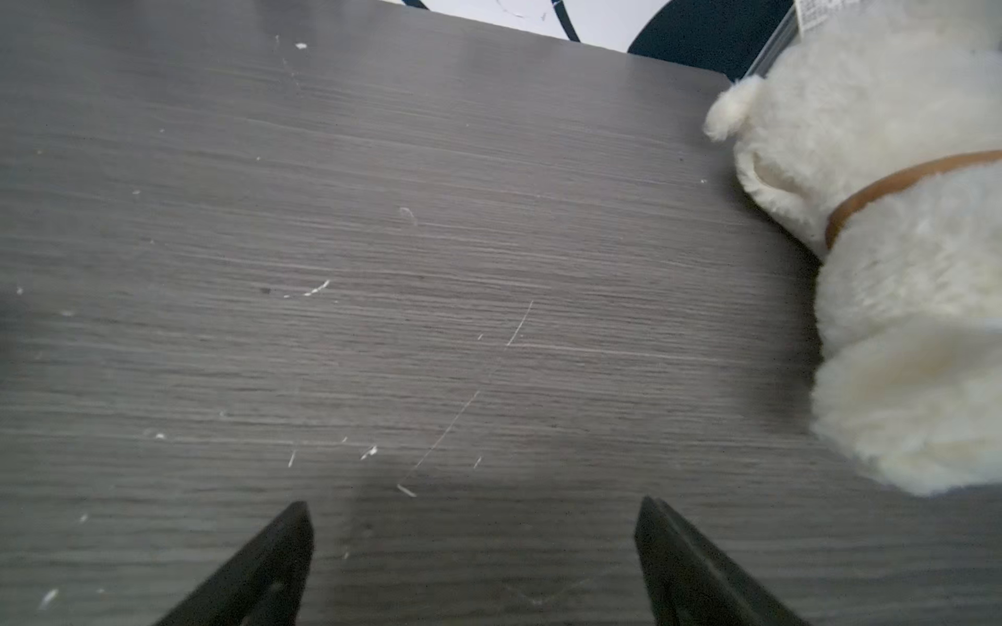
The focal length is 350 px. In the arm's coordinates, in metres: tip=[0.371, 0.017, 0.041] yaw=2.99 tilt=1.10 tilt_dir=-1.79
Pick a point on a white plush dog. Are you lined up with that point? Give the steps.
White plush dog: pixel (894, 243)
Going straight down, the gripper lands at: (480, 529)
Error right in the image ≈ 0.157 m
Error up in the image ≈ 0.090 m
Image right, in the arm's axes = (cos(yaw), sin(yaw)) = (cos(2.99), sin(2.99)) = (-0.989, 0.151)
Image up, in the arm's axes = (-sin(yaw), cos(yaw)) = (-0.151, -0.989)
Move = error right × image right + error up × image up = 0.157 × (-0.989, 0.151) + 0.090 × (-0.151, -0.989) = (-0.169, -0.065) m
Target = tip + move = (0.371, 0.017) + (-0.169, -0.065) = (0.202, -0.048) m
Length of the move = √((-0.169)² + (-0.065)²) = 0.181 m
Lined up (within 0.02 m)? 0.181 ≥ 0.02, so no
